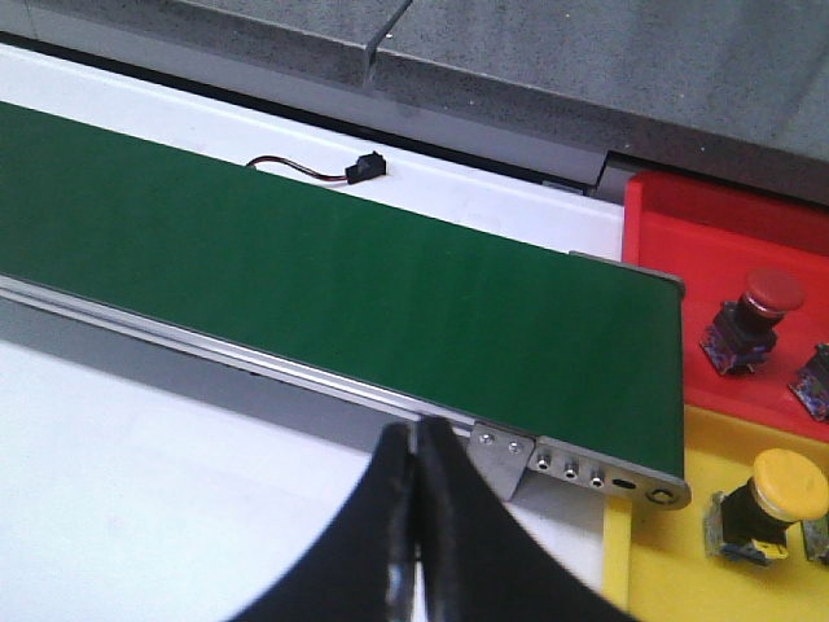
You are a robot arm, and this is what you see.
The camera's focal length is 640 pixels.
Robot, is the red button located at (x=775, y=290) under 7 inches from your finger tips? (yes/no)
no

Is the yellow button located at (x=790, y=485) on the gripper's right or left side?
right

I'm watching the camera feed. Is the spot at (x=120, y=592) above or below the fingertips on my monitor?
below

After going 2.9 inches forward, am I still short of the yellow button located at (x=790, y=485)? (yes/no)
yes

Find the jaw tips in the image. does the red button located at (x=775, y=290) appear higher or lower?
higher

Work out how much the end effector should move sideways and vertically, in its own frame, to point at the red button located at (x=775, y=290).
9.1 inches to the right, then 2.8 inches down

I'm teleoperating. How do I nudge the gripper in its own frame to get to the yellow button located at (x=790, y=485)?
7.4 inches to the right, then 5.2 inches down, then 6.9 inches forward

